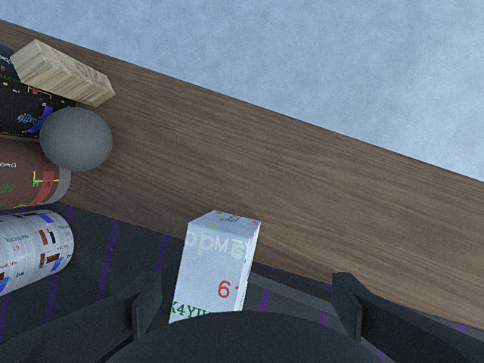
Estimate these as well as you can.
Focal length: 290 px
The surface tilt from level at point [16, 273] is 90°.
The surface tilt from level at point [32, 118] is 90°.
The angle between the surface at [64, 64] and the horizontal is 90°.
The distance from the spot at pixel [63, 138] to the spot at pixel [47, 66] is 5cm.
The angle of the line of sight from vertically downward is 10°.
